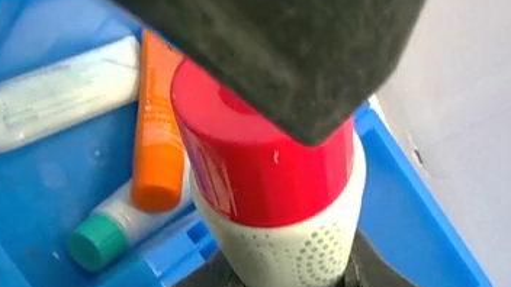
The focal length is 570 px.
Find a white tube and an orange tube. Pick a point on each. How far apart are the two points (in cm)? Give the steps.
White tube: at (5, 116), depth ≈ 30.7 cm
Orange tube: at (160, 147), depth ≈ 33.2 cm
Difference in the image plane ≈ 8.0 cm
Depth difference = 33.2 - 30.7 = 2.5 cm
Distance = √(difference in the image plane² + depth difference²) = √(8.0² + 2.5²) = 8.4 cm
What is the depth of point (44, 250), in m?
0.32
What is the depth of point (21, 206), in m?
0.32
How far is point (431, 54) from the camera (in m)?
0.57
